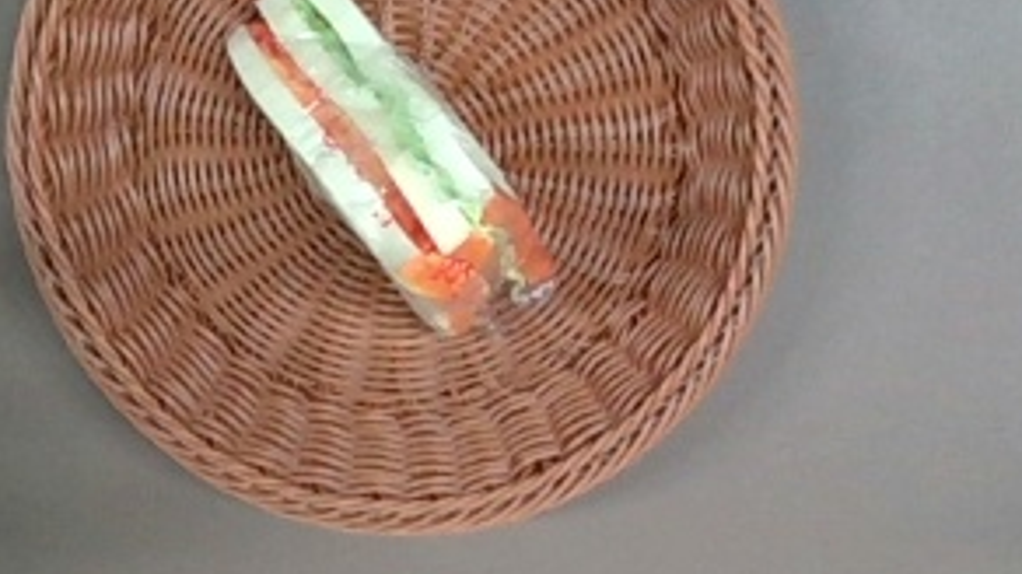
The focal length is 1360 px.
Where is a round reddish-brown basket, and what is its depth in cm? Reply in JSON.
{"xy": [127, 250], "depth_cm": 55.0}
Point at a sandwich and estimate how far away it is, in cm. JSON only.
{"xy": [386, 201], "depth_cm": 44.8}
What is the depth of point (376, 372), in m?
0.57
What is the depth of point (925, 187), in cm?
54.8
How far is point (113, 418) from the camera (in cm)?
58.8
